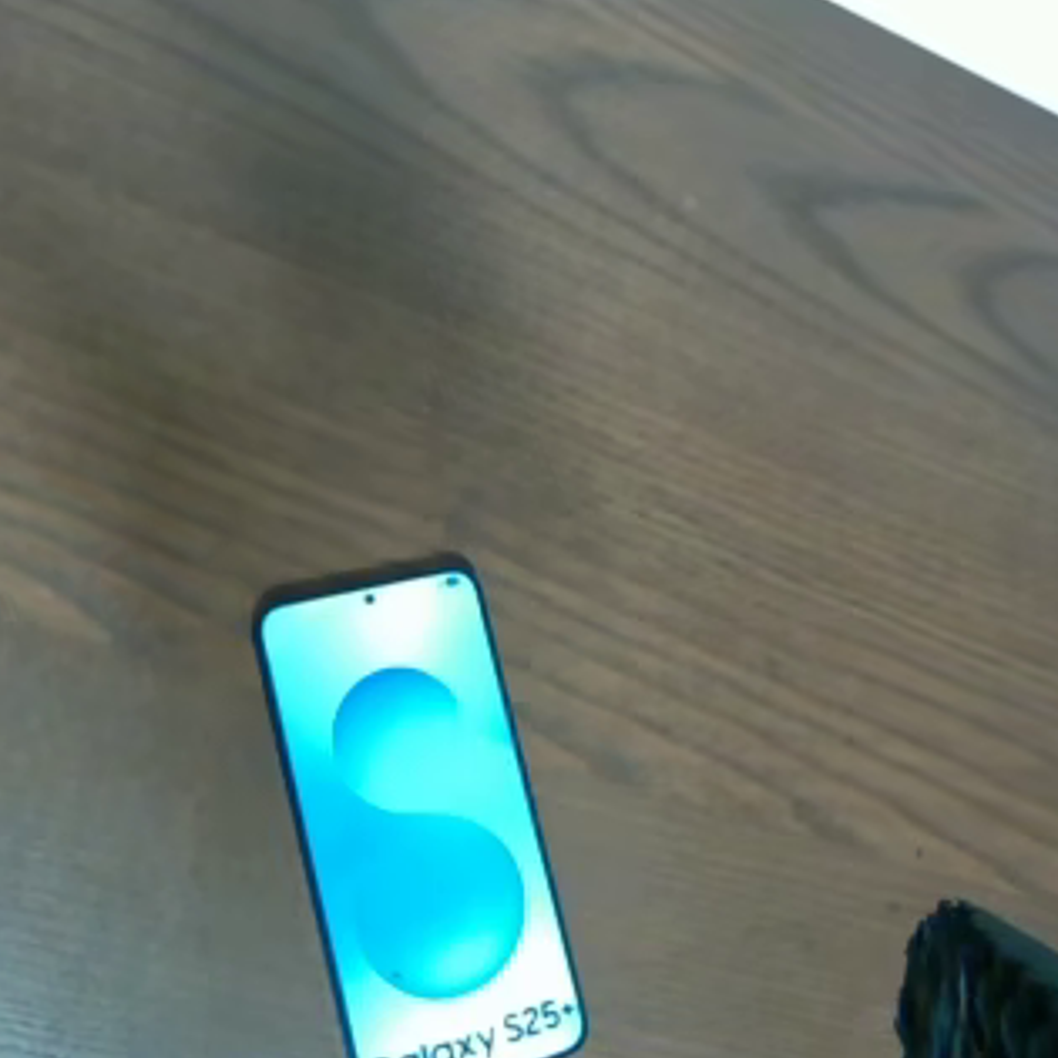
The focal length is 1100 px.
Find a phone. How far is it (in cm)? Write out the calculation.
Pixel: (418, 831)
Endpoints: (303, 859), (531, 803)
Size in the image = sqrt((531 - 303)**2 + (859 - 803)**2) = 235 px
True size ~ 7.4 cm
Depth = focal length * true size / size in the image = 1100 * 7.4 / 235 = 34.6 cm
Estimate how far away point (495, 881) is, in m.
0.339
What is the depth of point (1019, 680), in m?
0.428
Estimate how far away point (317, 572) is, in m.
0.350
